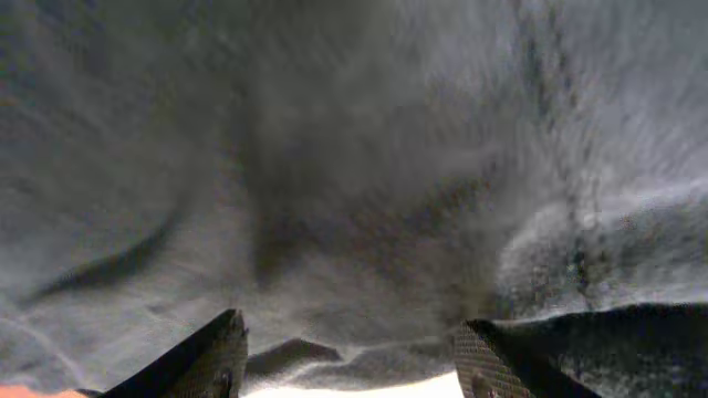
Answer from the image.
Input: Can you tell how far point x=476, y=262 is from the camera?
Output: 8.1 cm
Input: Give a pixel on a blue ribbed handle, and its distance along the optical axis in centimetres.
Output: not visible
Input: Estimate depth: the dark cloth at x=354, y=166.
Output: 7.5 cm
